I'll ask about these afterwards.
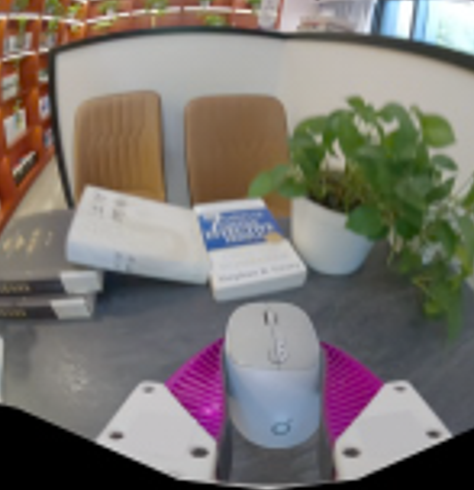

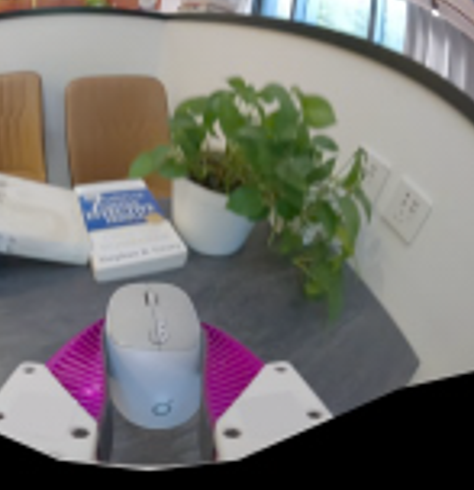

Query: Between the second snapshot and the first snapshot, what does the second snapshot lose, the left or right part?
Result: left
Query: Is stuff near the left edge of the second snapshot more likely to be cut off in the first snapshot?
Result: no
